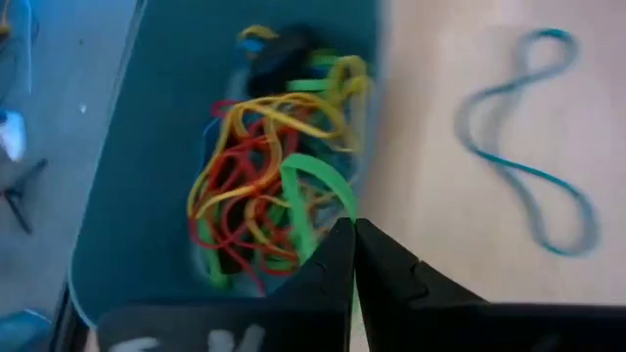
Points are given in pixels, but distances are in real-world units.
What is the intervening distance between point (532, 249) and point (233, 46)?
22.9 centimetres

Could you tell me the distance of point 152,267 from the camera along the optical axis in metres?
0.203

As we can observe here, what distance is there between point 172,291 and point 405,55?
21.4 cm

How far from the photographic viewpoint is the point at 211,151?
0.763 ft

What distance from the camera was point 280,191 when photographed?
19.0cm

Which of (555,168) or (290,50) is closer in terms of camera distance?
(555,168)

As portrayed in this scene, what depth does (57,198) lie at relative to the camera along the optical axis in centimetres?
30.3

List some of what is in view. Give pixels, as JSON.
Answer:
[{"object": "green rubber band", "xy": [312, 186]}]

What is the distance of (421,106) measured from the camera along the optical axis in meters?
0.197

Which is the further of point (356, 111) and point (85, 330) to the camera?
point (85, 330)

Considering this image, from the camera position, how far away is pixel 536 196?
167 millimetres

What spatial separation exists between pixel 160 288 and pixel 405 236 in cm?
15.5

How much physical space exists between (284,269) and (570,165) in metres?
0.169

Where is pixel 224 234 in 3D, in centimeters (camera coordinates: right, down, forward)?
(-5.7, 3.4, 19.7)

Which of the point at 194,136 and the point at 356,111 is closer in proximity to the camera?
the point at 356,111

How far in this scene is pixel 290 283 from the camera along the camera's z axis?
2.52 inches

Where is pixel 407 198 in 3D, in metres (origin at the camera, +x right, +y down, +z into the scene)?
(0.055, 0.012, 0.190)

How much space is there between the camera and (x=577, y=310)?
0.034m
